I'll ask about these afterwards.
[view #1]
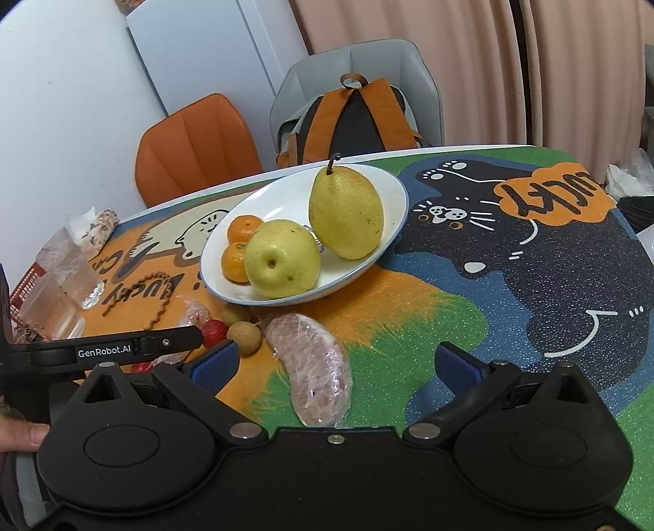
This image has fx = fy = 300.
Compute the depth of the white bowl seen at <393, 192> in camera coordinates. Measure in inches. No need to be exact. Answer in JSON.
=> {"result_in": 11}
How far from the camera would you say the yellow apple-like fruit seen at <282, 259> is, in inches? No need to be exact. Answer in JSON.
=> {"result_in": 8}
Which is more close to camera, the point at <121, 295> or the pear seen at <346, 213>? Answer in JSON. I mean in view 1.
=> {"result": "pear seen at <346, 213>"}
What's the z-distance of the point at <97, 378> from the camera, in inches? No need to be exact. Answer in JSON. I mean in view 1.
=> {"result_in": 3}
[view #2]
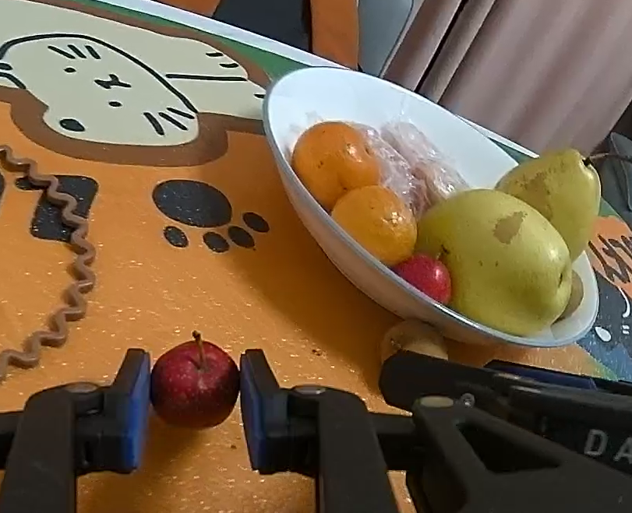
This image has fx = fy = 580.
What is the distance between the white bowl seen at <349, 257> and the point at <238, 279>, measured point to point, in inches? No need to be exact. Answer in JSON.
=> {"result_in": 2}
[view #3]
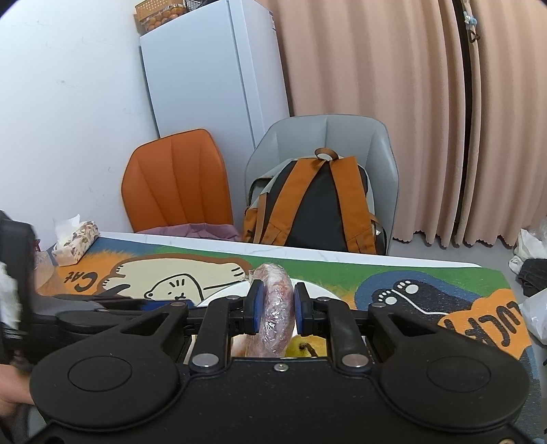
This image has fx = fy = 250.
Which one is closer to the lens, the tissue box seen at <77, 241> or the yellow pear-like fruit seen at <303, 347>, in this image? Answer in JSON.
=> {"result": "yellow pear-like fruit"}
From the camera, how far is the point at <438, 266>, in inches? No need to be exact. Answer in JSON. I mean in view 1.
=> {"result_in": 10}
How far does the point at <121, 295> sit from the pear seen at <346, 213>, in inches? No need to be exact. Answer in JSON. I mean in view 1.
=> {"result_in": 14}
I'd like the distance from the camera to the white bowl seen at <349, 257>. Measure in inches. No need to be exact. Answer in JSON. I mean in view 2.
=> {"result_in": 9}
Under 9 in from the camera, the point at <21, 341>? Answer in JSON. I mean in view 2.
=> {"result": true}
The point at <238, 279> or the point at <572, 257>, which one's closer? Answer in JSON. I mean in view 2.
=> {"result": "point at <238, 279>"}
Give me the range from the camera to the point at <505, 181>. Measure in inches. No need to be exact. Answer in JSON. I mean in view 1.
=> {"result_in": 12}
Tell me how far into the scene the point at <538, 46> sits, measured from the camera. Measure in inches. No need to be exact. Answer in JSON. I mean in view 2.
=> {"result_in": 64}
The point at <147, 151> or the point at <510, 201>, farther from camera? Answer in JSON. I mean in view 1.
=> {"result": "point at <147, 151>"}
